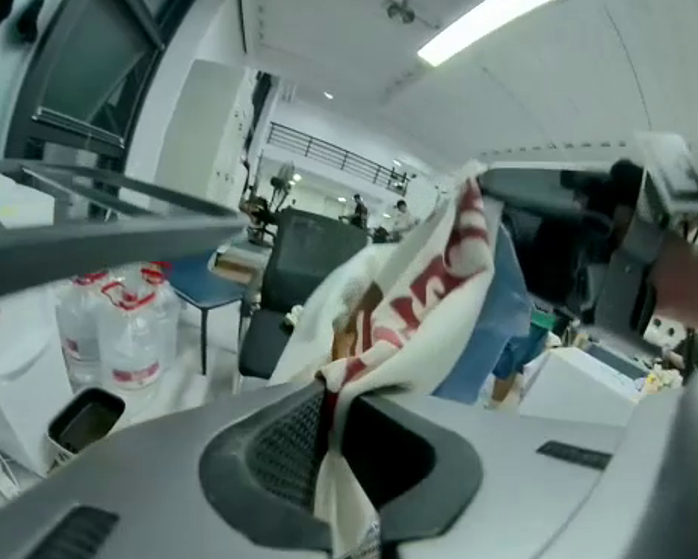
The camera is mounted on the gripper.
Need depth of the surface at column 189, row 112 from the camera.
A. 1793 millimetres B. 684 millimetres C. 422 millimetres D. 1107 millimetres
D
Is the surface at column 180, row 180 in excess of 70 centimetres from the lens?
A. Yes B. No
A
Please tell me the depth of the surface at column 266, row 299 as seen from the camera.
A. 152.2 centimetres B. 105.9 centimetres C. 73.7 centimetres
B
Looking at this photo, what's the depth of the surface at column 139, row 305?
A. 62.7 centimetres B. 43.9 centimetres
A
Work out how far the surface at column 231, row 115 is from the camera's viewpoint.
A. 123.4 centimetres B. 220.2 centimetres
A
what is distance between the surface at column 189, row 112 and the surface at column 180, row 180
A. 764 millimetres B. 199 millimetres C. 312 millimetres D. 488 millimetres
D
